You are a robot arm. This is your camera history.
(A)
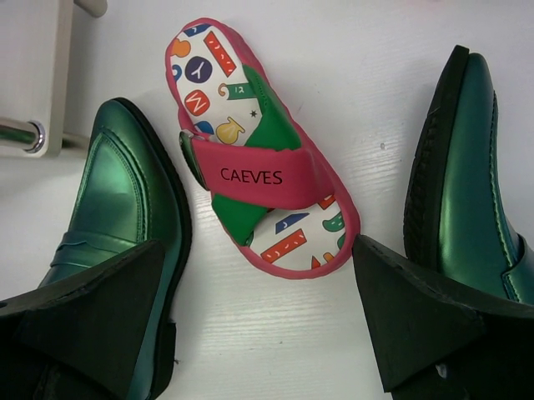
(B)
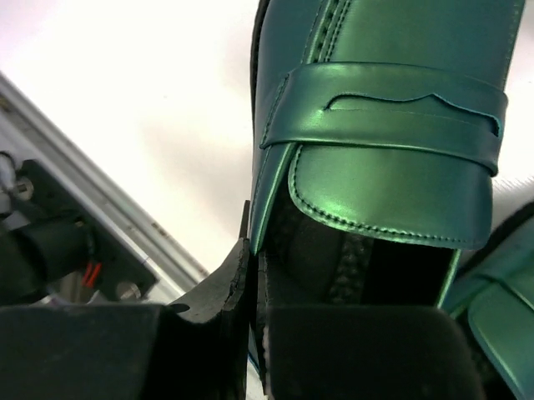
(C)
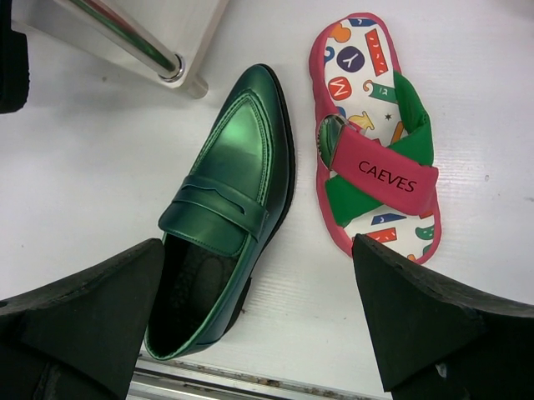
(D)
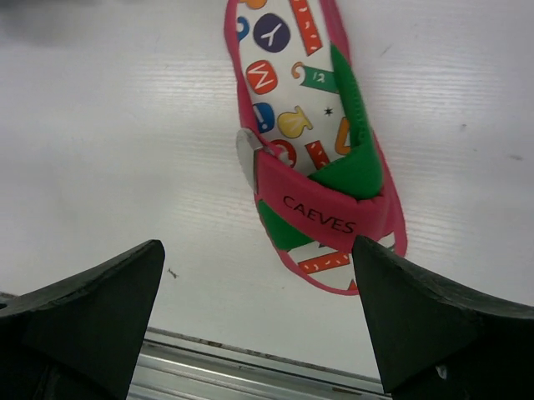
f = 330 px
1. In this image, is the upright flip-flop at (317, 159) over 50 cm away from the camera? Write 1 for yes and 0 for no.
0
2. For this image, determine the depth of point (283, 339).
32.4 cm
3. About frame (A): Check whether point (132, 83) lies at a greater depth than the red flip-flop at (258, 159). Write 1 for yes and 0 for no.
1
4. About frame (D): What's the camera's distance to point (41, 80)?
31.6 cm
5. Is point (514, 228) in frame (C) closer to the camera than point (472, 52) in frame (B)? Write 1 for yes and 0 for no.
0
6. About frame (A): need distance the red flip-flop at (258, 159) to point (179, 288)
18.5 cm
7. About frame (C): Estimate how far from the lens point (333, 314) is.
35.4 cm
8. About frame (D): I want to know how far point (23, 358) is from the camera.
6.5 cm
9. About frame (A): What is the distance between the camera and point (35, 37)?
30.4 cm
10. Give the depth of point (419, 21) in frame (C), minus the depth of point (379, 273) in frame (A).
22.2 cm
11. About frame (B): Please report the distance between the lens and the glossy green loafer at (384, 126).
10.2 cm
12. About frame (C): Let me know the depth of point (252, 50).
37.5 cm
